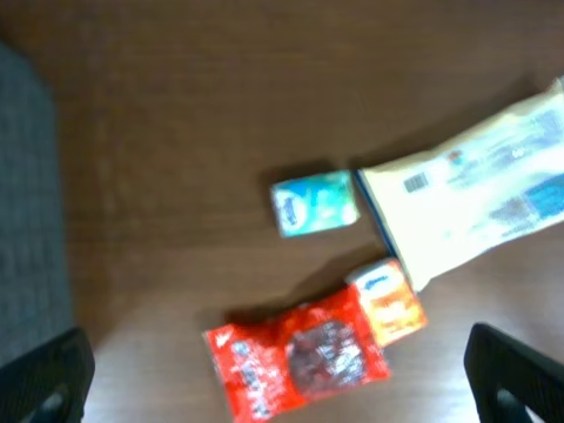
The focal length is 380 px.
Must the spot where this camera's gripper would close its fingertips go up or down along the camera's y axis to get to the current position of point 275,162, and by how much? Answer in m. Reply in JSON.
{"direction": "up", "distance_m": 0.084}

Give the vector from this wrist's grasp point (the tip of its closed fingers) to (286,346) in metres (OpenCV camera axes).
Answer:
(0.005, 0.096, 0.274)

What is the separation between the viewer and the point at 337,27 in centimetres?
38.6

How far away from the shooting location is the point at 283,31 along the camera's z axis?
0.386 meters

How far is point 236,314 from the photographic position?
40.3 centimetres

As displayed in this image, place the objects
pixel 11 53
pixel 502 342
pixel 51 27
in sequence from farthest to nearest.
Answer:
pixel 51 27
pixel 11 53
pixel 502 342

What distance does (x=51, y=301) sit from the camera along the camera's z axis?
34.5cm

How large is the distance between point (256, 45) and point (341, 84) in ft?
0.310

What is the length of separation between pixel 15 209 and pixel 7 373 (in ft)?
0.927

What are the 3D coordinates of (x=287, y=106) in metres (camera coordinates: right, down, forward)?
(0.005, -0.108, 0.391)

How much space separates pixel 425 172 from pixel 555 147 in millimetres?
129

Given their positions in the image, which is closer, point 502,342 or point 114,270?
point 502,342

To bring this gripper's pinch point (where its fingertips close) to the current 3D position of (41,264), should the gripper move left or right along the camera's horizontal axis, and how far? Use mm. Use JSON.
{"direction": "left", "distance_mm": 210}

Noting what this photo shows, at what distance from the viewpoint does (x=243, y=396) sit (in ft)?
1.219

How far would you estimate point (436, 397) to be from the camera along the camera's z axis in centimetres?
41.0

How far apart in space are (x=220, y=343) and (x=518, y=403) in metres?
0.332

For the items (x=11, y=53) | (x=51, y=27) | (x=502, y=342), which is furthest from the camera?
(x=51, y=27)

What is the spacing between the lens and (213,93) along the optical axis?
390mm

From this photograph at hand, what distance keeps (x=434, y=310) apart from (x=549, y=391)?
14.33 inches

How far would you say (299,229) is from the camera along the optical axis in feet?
1.191

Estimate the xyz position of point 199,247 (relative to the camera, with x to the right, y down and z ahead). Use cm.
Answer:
(-8.6, 3.7, 39.9)

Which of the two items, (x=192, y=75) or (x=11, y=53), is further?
(x=192, y=75)

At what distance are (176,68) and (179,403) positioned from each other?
0.353 meters

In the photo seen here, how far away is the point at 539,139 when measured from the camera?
36.6cm

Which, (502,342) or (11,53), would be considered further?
(11,53)

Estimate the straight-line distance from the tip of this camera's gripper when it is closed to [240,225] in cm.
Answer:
30.6

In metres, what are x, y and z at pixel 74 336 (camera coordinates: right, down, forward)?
(-0.048, 0.029, 0.088)
